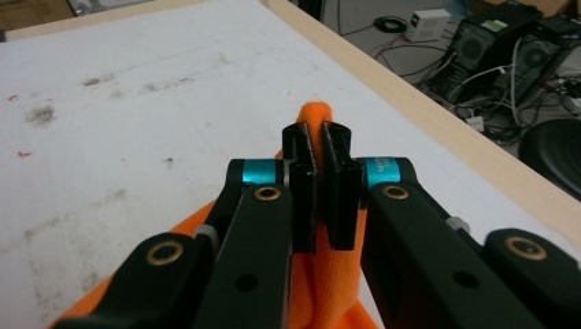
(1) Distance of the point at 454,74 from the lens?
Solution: about 1348 millimetres
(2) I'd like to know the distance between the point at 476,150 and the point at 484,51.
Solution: about 1154 millimetres
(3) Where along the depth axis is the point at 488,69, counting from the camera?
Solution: about 1294 millimetres
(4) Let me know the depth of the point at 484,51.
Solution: about 1212 millimetres
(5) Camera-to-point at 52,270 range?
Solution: about 215 millimetres
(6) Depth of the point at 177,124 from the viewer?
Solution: about 316 millimetres
